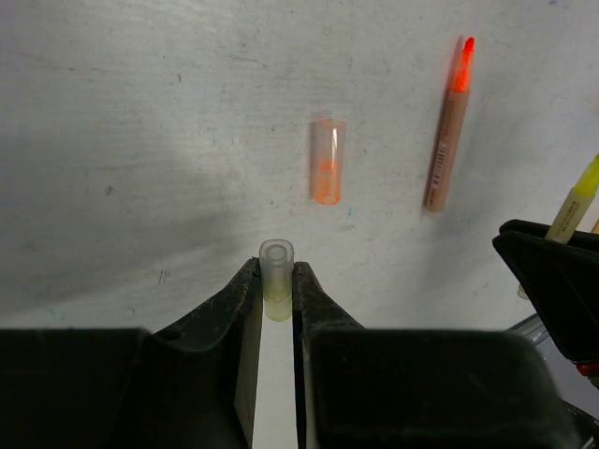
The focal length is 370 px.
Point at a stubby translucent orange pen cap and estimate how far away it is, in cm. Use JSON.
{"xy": [328, 131], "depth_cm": 15.9}
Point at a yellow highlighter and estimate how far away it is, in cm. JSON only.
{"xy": [577, 203], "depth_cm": 19.2}
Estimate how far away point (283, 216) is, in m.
0.178
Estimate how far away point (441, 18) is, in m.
0.176
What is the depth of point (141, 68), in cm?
11.6
